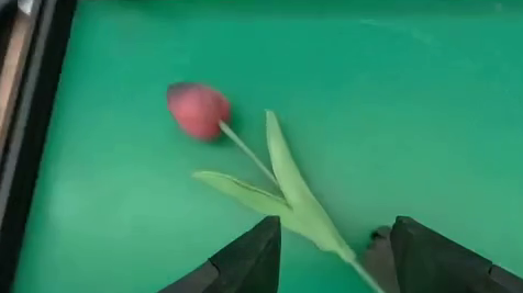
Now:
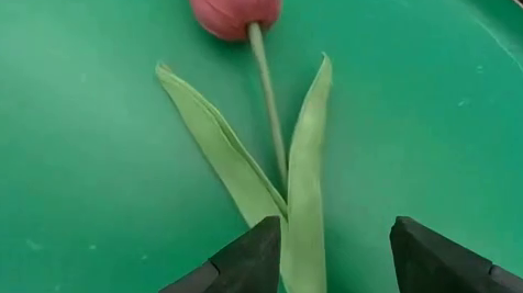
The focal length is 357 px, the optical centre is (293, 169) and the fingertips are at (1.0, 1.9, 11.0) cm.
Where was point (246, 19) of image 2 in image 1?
[215, 122]
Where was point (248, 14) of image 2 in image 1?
[214, 120]
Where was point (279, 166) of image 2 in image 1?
[276, 186]
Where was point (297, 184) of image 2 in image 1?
[286, 186]
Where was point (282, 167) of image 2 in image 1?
[277, 183]
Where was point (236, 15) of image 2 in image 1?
[209, 125]
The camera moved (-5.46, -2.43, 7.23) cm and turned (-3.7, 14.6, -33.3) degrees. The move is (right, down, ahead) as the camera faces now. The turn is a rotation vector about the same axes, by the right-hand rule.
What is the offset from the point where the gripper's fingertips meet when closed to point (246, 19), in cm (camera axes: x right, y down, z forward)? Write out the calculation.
In image 1: (215, 122)
Lens distortion: small
Corrected for the turn = (215, 122) rotated by (3.7, -14.6, 33.3) degrees = (166, 29)
Shift in x = 166 - 246 = -80 px
Pixels from centre = 166 - 293 = -127 px
Depth = (focal length * move right - pixels from centre * move ahead) / shift = (357 * (-5.46) - (-127) * 7.23) / (-80) = (-1949.22 - (-918.21)) / (-80) = -1031.01 / (-80) = 12.9 cm
Right of the camera = (x - centre x) * depth / focal length = (246 - 293) * 12.9 / 357 = -1.7 cm
Down from the camera = (y - centre y) * depth / focal length = (19 - 169) * 12.9 / 357 = -5.4 cm
Offset = (right, down, depth) - fingertips = (-1.7, -5.4, 12.9) - (1.0, 1.9, 11.0) = (-2.7, -7.3, 1.9) cm
Between the fingers? no
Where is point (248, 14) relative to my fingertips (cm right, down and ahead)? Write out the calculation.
In image 1: (214, 120)
Lens distortion: small
Corrected for the turn = (214, 120) rotated by (3.7, -14.6, 33.3) degrees = (167, 26)
Shift in x = 167 - 248 = -81 px
Pixels from centre = 167 - 293 = -126 px
Depth = (focal length * move right - pixels from centre * move ahead) / shift = (357 * (-5.46) - (-126) * 7.23) / (-81) = (-1949.22 - (-910.98)) / (-81) = -1038.24 / (-81) = 12.8 cm
Right of the camera = (x - centre x) * depth / focal length = (248 - 293) * 12.8 / 357 = -1.6 cm
Down from the camera = (y - centre y) * depth / focal length = (14 - 169) * 12.8 / 357 = -5.6 cm
Offset = (right, down, depth) - fingertips = (-1.6, -5.6, 12.8) - (1.0, 1.9, 11.0) = (-2.6, -7.5, 1.8) cm
Between the fingers? no
